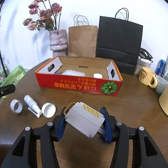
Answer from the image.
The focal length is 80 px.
[request] If you measured from the camera, would the white MCALL card pack at 84,119 or the white cap at 48,110 be closer?
[reply] The white MCALL card pack
[request] Tell me the distance between the camera and the white spray bottle at 33,106. (in meters)
[reply] 0.194 meters
[request] Give the 3D distance separating the white spray bottle at 33,106 and the yellow mug at 147,78. (in meters)
[reply] 0.518 meters
[request] Compare the yellow mug at 147,78 with the box at 73,85: which one is closer to the camera?
[reply] The box
[request] Give the depth of the point at 30,92 relative to the camera. (in meters)
[reply] 0.276 meters
[request] Less than 0.8 meters from the camera: is that where the point at 83,71 is? Return a boolean.
[reply] True
[request] In this picture, how far from the camera is the point at 128,65 in meters?
[reply] 0.402 meters
